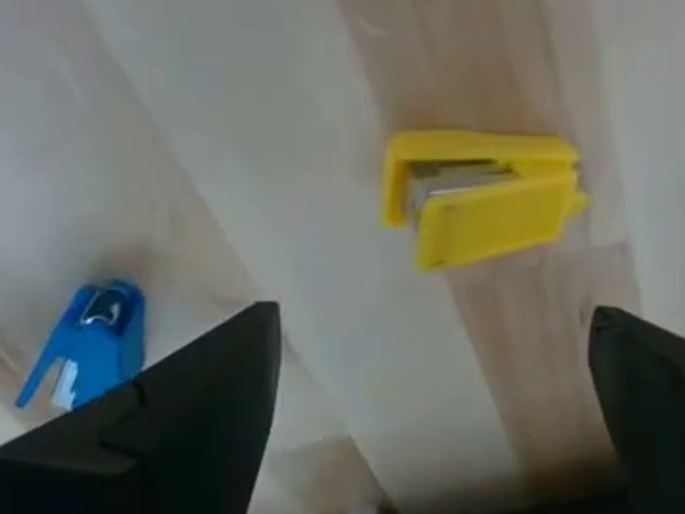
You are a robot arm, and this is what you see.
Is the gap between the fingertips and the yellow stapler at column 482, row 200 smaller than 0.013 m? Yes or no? no
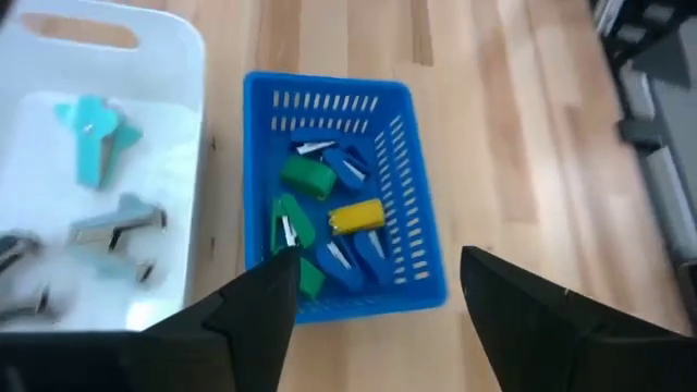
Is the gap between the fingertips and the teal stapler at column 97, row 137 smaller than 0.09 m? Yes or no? no
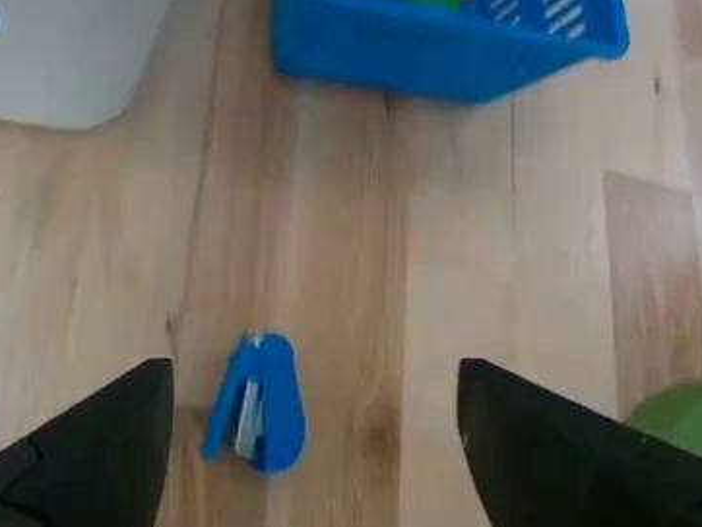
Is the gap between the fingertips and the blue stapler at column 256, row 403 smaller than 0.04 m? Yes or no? no
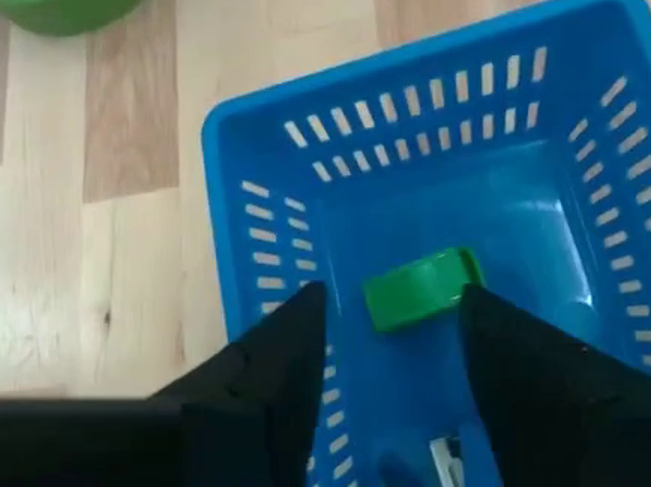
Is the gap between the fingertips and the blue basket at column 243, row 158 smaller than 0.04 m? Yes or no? no
